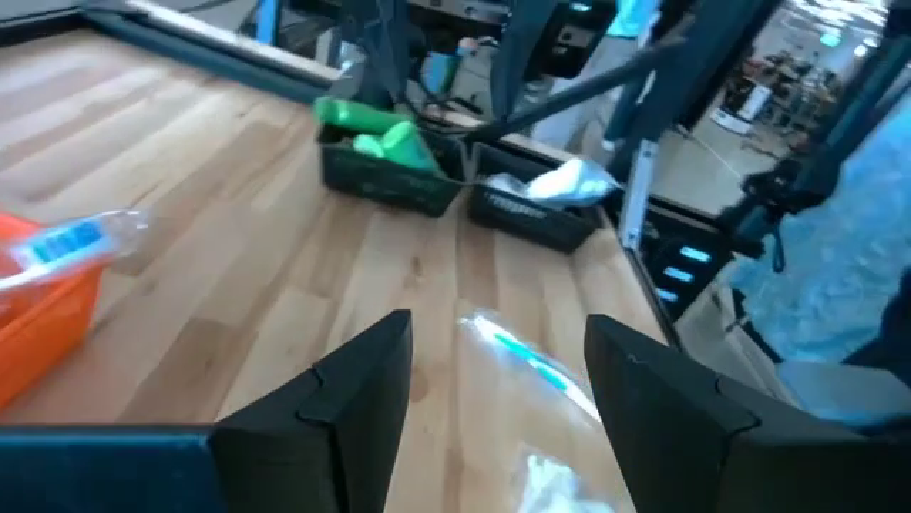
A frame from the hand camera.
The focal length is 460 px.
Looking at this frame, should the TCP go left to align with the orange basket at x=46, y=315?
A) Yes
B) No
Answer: A
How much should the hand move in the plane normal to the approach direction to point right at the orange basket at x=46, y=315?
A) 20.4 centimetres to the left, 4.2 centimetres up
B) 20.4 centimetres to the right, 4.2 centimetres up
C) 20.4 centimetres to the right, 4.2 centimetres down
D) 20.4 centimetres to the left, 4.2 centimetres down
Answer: D
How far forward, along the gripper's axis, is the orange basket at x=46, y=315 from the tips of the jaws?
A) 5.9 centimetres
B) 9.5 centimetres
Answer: B
